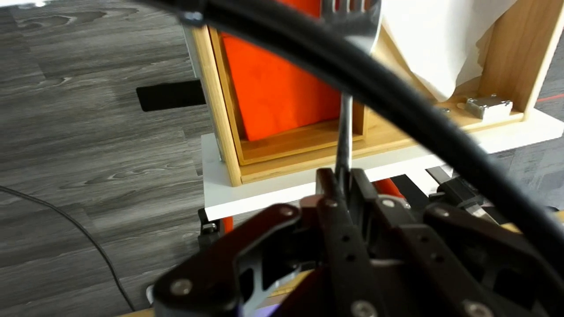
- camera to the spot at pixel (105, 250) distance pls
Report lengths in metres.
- approx. 1.386 m
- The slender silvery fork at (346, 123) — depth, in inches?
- approx. 6.3 in
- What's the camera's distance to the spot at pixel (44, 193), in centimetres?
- approx. 119.0 cm
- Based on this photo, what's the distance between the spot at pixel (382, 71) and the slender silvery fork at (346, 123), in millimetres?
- approx. 86 mm
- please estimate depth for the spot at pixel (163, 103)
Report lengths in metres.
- approx. 1.081 m
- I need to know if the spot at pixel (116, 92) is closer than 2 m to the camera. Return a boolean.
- true
